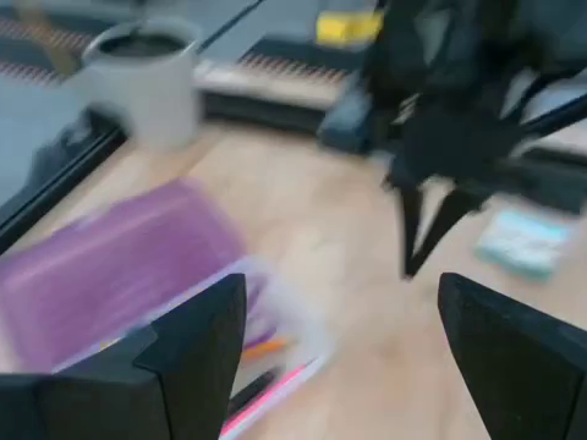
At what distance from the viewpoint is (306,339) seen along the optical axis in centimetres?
36.7

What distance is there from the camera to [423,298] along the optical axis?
1.295 ft

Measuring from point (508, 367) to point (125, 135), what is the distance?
0.609 meters

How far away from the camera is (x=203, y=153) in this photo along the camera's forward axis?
1.860 feet

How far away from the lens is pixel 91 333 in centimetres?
36.8

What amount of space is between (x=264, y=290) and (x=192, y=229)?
0.119 meters

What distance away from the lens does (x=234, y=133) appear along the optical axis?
0.599 m

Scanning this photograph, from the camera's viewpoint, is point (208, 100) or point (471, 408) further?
point (208, 100)

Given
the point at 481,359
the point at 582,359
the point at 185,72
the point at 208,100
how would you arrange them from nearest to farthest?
the point at 582,359 → the point at 481,359 → the point at 185,72 → the point at 208,100

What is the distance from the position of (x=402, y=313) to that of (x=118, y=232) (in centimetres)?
30.8

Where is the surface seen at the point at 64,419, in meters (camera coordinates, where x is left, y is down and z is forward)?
(0.023, 0.020, 0.040)

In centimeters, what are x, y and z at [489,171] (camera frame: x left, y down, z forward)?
(-10.9, -2.7, 21.6)

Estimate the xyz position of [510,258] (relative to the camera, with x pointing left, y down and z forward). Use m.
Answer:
(-0.241, 0.043, 0.428)

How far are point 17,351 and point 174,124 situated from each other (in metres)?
0.328

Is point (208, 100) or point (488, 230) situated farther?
point (208, 100)

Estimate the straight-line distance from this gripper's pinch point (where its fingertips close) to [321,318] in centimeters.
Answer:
28.4

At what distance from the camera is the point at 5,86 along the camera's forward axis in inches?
97.51

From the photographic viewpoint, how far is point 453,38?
0.739 ft

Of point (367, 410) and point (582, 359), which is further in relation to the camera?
point (367, 410)

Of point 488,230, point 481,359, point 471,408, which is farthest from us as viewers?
point 488,230

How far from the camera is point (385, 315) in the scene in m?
0.383

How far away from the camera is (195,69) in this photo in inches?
20.34

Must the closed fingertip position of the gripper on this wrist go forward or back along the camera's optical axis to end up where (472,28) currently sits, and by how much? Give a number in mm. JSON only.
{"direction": "forward", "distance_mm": 114}

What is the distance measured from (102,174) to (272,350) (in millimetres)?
346

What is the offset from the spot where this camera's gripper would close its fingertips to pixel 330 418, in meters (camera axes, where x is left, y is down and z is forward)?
(-0.016, 0.142, 0.210)

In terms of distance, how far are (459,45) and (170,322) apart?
0.740 feet

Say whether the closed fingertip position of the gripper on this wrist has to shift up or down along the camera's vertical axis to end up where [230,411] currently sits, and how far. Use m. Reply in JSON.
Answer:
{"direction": "down", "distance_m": 0.135}
